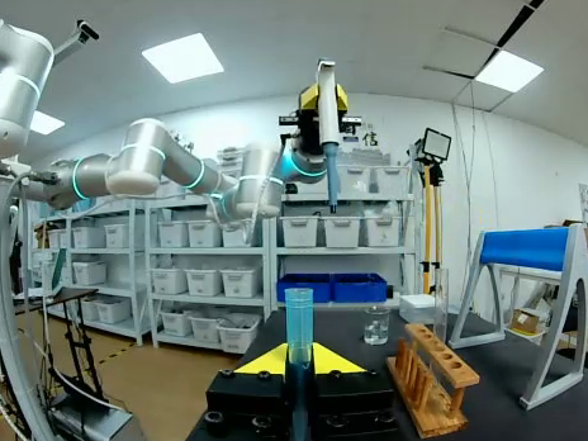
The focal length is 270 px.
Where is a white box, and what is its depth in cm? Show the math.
Position in the image: (298, 228)
Opposite edges: (283, 231), (317, 231)
Apparent size = 317 - 283 = 34 px
Real size ≈ 26.0 cm
Depth = focal length * real size / apparent size = 270 * 26.0 / 34 = 206.5 cm
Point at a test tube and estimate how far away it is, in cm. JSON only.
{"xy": [303, 330], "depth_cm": 10.5}
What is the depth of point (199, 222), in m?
2.19
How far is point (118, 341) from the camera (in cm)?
218.1
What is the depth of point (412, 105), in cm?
248.7
